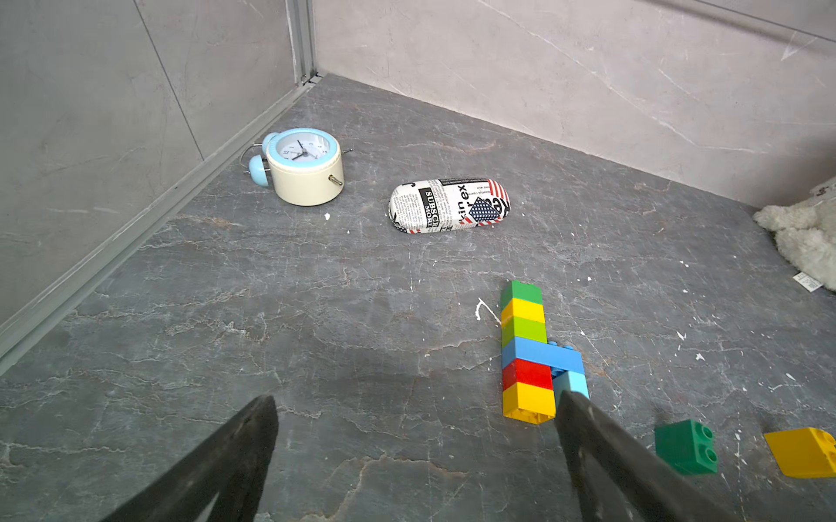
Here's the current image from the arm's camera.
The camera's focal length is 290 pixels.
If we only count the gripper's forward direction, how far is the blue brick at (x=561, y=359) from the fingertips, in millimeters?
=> 128 millimeters
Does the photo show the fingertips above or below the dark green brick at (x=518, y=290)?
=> below
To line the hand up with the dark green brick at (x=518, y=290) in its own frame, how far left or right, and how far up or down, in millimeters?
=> right: 103 millimeters / down: 81 millimeters
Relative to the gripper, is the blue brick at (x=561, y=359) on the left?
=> no
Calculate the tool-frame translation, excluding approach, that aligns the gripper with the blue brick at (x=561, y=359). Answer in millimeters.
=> right: 129 millimeters / down: 111 millimeters
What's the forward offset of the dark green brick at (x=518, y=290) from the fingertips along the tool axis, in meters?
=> 0.185 meters
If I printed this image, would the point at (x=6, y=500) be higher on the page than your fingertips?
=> no
